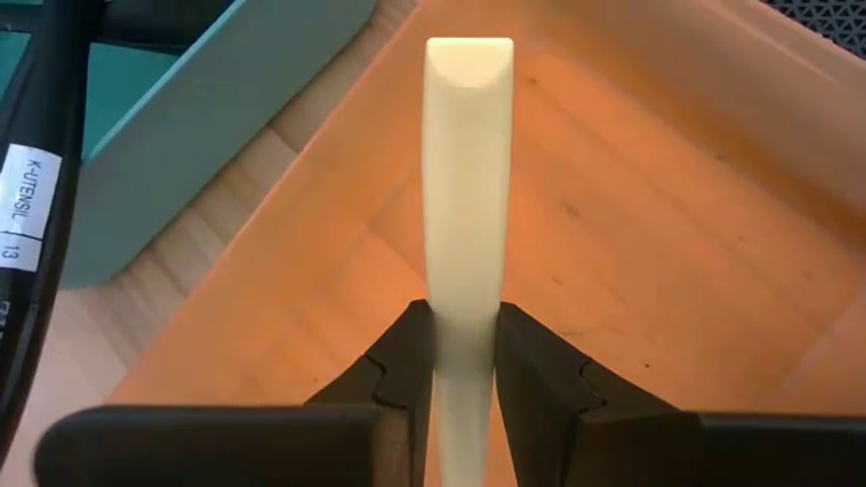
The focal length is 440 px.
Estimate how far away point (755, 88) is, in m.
0.14
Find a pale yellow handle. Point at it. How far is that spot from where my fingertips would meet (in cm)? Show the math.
Where the fingertips would meet: at (471, 320), depth ≈ 10.9 cm
Pale yellow handle: at (470, 62), depth ≈ 8.7 cm
Forward = object depth − fingertip depth = 8.7 − 10.9 = -2.2 cm
Right of the fingertips ≈ -0.2 cm
Down from the fingertips ≈ -5.5 cm
Distance = √(forward² + right² + down²) = √((-2.2)² + (-0.2)² + (-5.5)²) = 5.9 cm
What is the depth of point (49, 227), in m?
0.12
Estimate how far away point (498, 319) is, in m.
0.10
